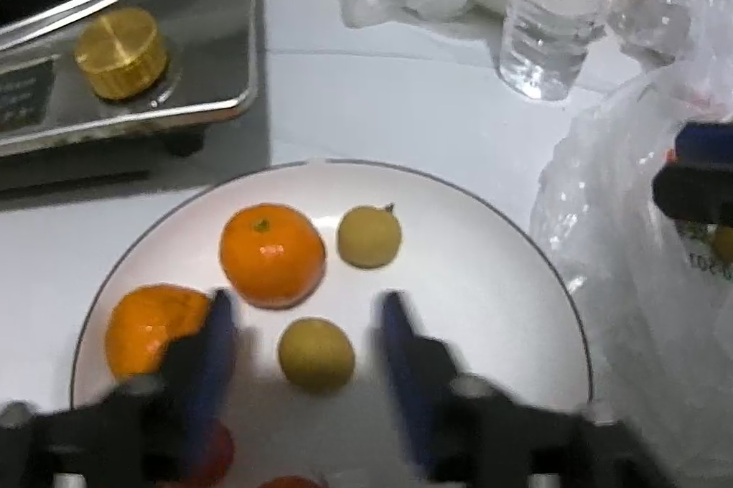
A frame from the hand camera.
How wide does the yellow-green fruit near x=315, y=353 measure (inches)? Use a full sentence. The real width of the yellow-green fruit near x=315, y=353 is roughly 1.0 in.
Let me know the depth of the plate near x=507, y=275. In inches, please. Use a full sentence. The camera is separated from the plate near x=507, y=275 by 6.1 in.
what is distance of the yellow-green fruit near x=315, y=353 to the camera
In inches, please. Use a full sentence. The estimated depth of the yellow-green fruit near x=315, y=353 from the camera is 5.2 in.
